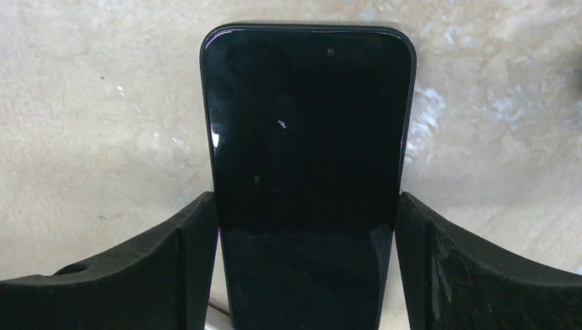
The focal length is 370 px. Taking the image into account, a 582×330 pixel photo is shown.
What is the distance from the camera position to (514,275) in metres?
0.065

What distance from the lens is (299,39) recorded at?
0.118m

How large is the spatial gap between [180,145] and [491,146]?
0.400ft

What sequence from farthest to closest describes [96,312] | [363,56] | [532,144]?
[532,144]
[363,56]
[96,312]

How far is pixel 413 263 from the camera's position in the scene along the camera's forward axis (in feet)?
0.385

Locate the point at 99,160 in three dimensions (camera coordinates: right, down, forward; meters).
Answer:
(-0.076, -0.002, 0.149)

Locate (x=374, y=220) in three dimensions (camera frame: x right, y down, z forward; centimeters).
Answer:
(3.4, 2.2, 14.5)

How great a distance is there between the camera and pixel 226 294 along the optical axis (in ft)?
0.593

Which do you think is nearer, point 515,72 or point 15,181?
point 515,72

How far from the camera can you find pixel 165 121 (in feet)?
0.460

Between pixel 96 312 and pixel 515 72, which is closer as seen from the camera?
pixel 96 312

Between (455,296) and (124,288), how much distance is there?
0.072 m

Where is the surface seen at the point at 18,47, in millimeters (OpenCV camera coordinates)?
(-94, -40, 130)

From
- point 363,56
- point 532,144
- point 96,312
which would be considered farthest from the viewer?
point 532,144

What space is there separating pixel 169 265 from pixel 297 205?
6.1 centimetres

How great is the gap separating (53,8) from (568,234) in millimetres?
223

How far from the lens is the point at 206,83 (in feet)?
0.416

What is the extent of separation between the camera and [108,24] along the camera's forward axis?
12.5cm

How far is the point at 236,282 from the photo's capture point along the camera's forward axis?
164 mm

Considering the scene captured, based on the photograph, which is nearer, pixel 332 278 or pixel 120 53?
pixel 120 53

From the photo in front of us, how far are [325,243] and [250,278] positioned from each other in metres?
0.038

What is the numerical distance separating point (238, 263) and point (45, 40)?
0.358ft

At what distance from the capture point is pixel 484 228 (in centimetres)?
15.8
